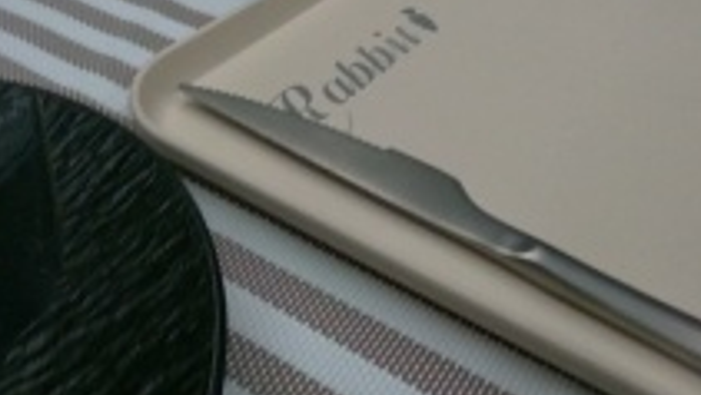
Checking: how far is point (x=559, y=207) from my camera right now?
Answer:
That's 210 millimeters.
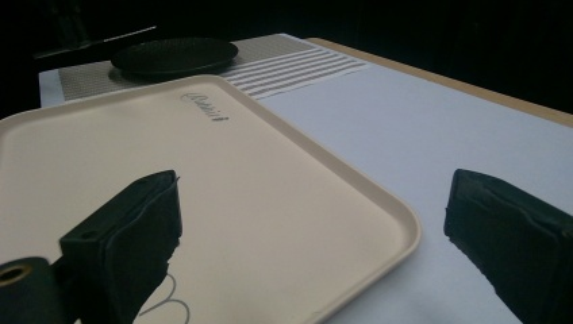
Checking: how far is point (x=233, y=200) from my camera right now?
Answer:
That's 243 millimeters.
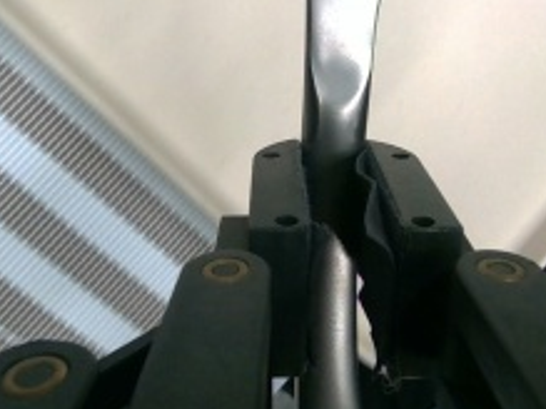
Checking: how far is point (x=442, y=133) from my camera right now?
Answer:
That's 188 millimeters.
